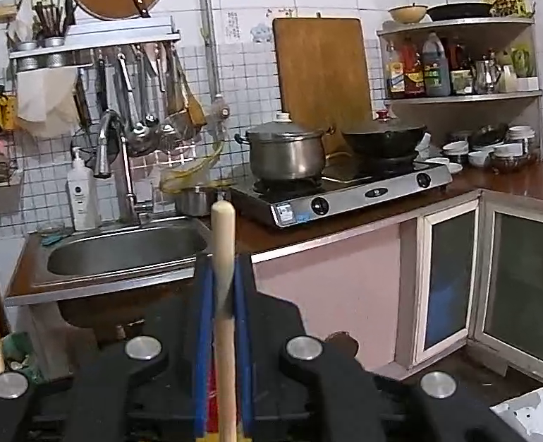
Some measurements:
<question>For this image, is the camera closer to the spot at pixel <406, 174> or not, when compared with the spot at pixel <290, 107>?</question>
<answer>yes</answer>
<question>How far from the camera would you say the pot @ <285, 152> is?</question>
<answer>about 1.29m</answer>
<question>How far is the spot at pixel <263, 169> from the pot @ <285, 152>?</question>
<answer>about 0.09m</answer>
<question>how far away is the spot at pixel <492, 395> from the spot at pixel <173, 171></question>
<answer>about 1.46m</answer>
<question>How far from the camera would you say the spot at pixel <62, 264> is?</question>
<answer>about 1.09m</answer>
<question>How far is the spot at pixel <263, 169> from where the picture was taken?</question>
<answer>about 1.33m</answer>
